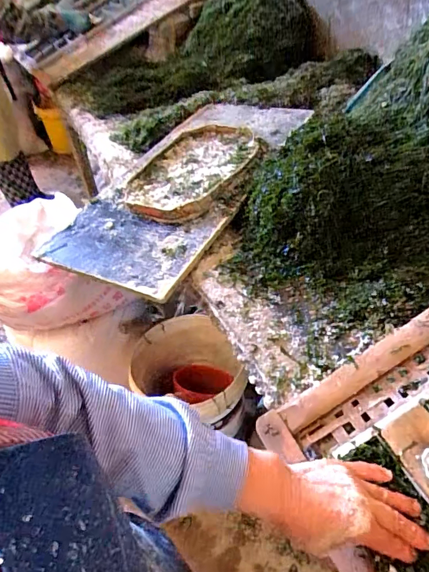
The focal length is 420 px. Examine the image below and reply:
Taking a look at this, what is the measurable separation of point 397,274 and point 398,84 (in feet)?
1.664

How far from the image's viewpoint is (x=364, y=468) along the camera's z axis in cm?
41.6

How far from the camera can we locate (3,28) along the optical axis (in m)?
1.812

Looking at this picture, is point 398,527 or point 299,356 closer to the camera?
point 398,527

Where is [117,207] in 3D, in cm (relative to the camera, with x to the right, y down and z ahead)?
(-21.6, -17.5, 93.4)

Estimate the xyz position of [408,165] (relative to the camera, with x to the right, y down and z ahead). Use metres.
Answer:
(0.357, -0.223, 0.772)

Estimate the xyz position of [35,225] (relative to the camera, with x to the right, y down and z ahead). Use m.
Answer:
(-0.495, -0.167, 1.159)

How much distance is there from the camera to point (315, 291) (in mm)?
707

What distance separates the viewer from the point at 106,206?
3.101ft

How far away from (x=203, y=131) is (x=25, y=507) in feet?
3.384

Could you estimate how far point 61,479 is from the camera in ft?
0.655

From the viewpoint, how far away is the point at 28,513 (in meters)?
0.173

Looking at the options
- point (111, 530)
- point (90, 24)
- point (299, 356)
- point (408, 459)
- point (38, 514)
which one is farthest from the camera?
point (90, 24)

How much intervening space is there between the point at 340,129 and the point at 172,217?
37.3 centimetres

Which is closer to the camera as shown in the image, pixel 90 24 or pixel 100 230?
pixel 100 230

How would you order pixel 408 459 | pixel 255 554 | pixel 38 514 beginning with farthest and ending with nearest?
pixel 255 554, pixel 408 459, pixel 38 514

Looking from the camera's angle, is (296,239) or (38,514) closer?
(38,514)

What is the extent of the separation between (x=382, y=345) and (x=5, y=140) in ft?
6.756

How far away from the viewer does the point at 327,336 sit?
2.072ft

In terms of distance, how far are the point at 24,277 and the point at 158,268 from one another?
0.347 metres

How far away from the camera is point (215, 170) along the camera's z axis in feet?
3.145

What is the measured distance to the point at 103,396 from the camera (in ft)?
1.086

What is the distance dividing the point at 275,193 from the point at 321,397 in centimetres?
41.6
